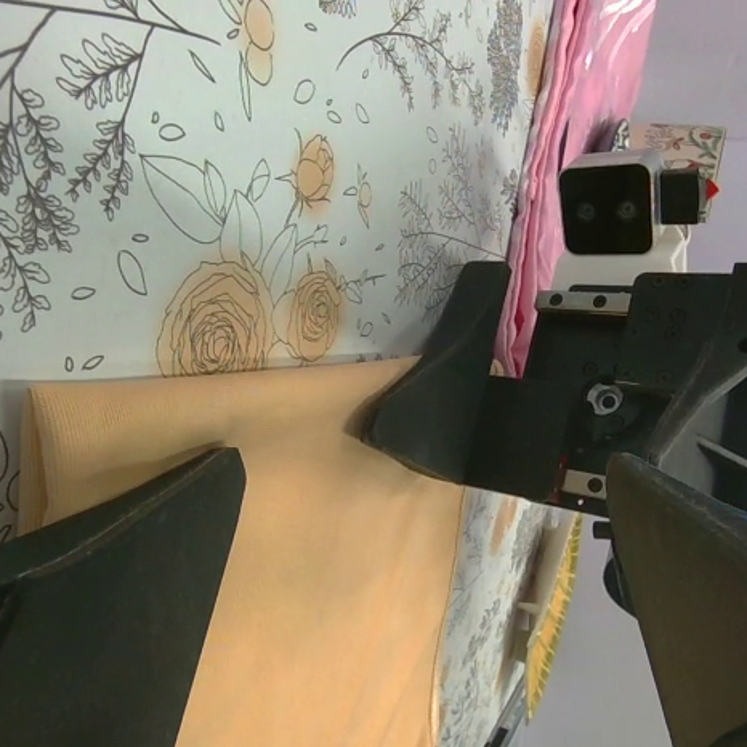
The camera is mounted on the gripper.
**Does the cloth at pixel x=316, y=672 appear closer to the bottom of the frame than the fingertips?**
yes

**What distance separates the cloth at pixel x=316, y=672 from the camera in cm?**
22.0

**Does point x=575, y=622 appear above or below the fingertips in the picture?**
below

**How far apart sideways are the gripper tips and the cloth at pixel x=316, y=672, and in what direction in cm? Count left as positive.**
3.7

